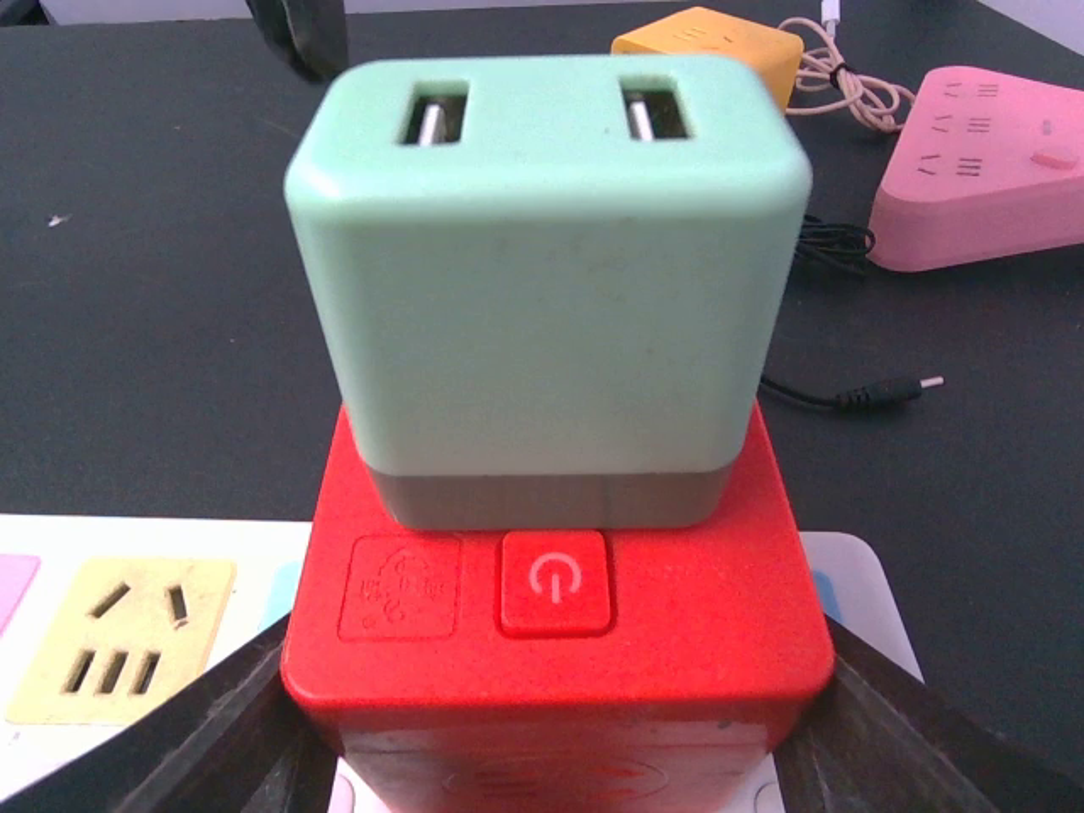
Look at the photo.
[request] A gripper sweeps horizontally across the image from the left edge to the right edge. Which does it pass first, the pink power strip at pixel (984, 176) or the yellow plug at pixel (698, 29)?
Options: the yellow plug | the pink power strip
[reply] the yellow plug
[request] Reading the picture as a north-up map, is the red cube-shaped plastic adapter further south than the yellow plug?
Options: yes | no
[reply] yes
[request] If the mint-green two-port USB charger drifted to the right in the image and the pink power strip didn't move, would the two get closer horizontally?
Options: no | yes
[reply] yes
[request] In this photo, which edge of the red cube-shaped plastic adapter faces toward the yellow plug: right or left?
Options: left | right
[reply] right
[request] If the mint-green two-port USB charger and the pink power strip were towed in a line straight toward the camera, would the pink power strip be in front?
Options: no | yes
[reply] no
